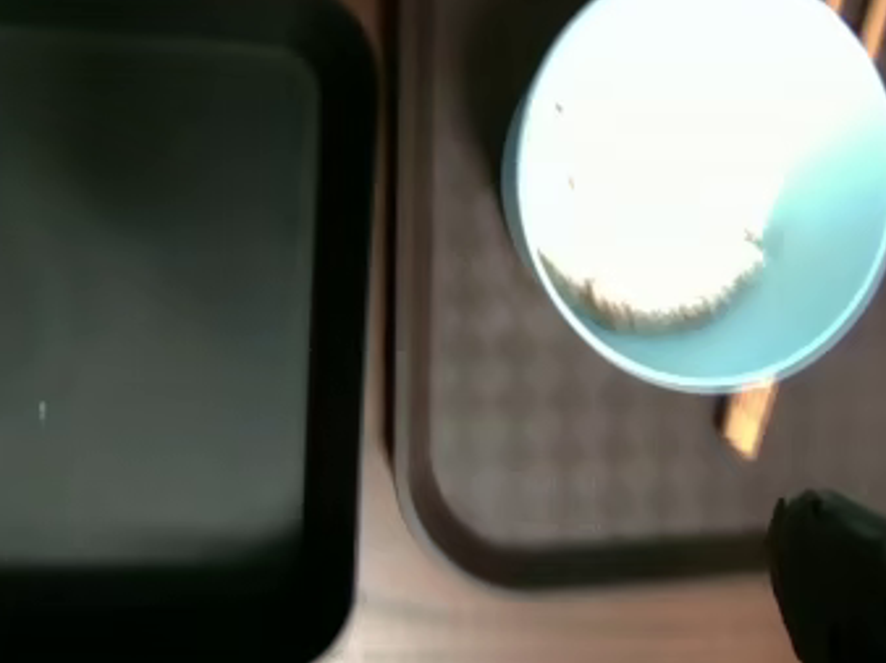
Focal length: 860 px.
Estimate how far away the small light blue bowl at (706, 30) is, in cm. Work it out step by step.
Real size ≈ 12.1 cm
Edges: (558, 40), (860, 312)
Size in the image = √((860 − 558)² + (312 − 40)²) = 406 px
Distance = focal length × real size / size in the image = 860 × 12.1 / 406 = 25.6 cm
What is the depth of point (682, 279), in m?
0.278
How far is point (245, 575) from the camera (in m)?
0.261
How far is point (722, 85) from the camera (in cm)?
27.2
